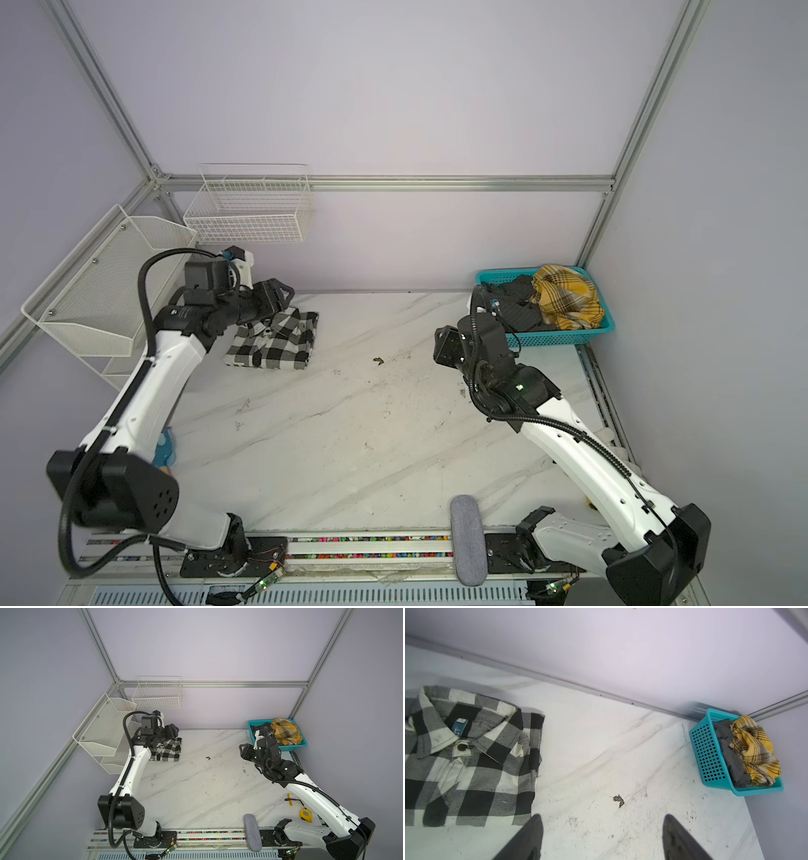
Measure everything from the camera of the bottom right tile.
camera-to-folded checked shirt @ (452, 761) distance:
267 millimetres
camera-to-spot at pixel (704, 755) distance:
582 millimetres
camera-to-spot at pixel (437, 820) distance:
247 millimetres
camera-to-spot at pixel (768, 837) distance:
636 millimetres
